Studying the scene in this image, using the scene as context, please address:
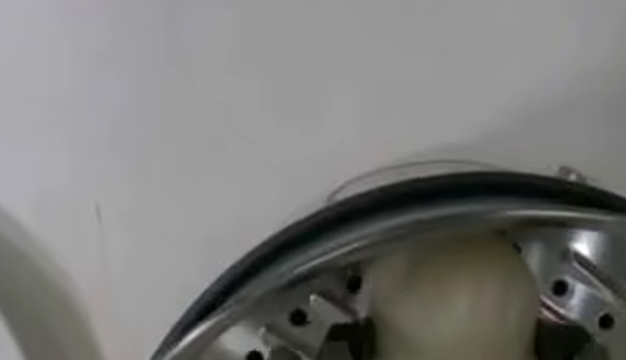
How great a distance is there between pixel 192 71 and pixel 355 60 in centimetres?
9.6

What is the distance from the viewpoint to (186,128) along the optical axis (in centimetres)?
38.5

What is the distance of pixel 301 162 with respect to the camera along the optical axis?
1.259ft

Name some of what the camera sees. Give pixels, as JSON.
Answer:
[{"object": "smooth cream-white baozi", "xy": [452, 303]}]

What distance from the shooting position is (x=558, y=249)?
24.0 cm

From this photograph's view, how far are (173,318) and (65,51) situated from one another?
16.8cm

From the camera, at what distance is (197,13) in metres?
0.38

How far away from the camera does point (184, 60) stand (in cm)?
38.1

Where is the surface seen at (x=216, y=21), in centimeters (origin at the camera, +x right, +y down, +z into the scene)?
(-5.4, -9.3, 37.8)

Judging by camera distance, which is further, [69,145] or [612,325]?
[69,145]

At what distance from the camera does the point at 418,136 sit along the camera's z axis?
37.9 cm

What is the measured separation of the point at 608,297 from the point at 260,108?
228 millimetres

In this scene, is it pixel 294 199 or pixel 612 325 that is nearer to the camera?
pixel 612 325

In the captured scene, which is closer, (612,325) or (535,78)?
(612,325)

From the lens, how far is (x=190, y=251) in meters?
0.39

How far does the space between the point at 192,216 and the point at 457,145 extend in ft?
0.55

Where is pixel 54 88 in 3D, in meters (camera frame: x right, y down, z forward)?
(-0.145, -0.052, 0.385)

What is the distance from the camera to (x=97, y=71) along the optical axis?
1.258ft
